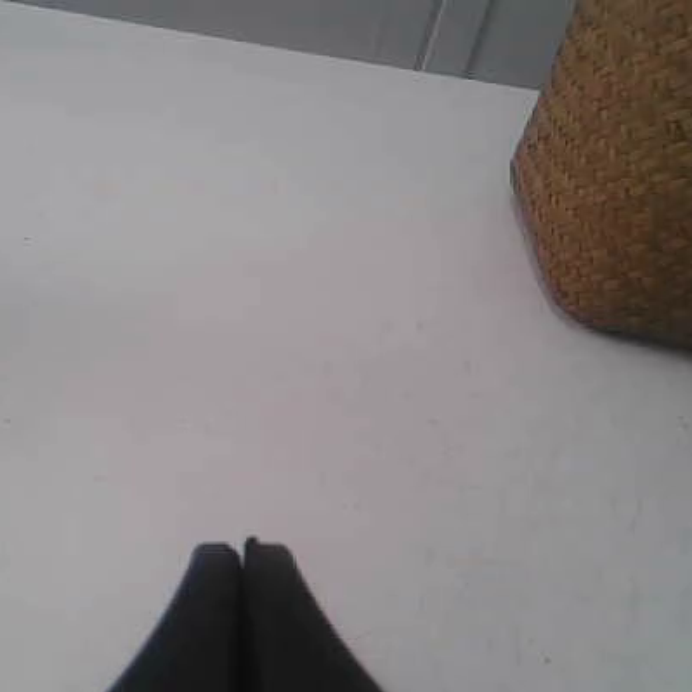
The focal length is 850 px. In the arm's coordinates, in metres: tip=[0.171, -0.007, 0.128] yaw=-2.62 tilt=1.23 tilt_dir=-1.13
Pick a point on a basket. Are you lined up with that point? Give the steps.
Basket: pixel (665, 174)
Spot straight below the gripper: below the image
Offset right in the image ≈ 0.206 m
Offset up in the image ≈ 0.282 m
Image right, in the arm's axes = (cos(yaw), sin(yaw)) = (cos(-2.62), sin(-2.62)) = (-0.867, -0.498)
Image up, in the arm's axes = (-sin(yaw), cos(yaw)) = (0.498, -0.867)
Move = offset right · image right + offset up · image up = 0.206 · (-0.867, -0.498) + 0.282 · (0.498, -0.867) = (-0.038, -0.347) m
Goal = tip + move = (0.171, -0.007) + (-0.038, -0.347) = (0.133, -0.354) m
Length of the move = √((-0.038)² + (-0.347)²) = 0.349 m
Lined up (within 0.02 m)? 0.349 ≥ 0.02, so no
